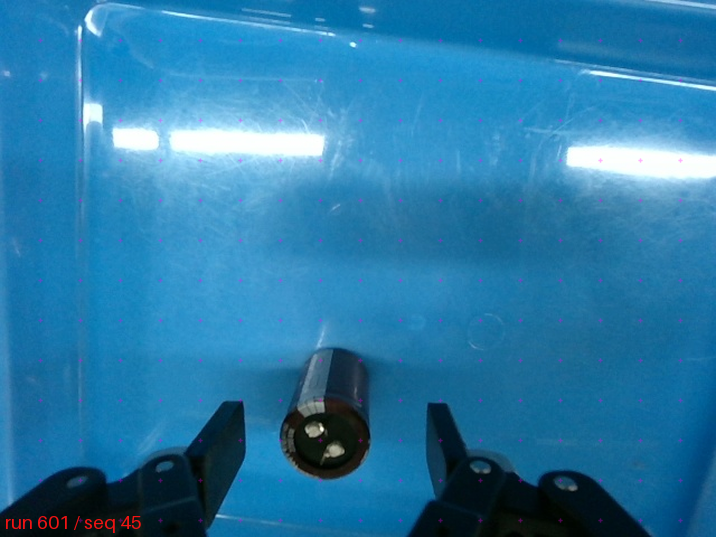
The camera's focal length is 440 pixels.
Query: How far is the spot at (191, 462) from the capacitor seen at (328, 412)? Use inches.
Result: 1.7 in
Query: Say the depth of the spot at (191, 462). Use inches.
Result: 4.6 in
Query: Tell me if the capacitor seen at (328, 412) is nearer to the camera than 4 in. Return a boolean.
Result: false
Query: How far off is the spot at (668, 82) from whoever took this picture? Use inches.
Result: 6.4 in
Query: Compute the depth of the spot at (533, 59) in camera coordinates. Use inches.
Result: 6.3 in
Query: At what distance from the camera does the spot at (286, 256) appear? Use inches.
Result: 7.0 in
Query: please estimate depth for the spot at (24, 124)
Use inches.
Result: 6.0 in
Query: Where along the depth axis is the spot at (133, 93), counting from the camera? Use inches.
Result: 6.5 in
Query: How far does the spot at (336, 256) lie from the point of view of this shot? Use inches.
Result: 7.0 in
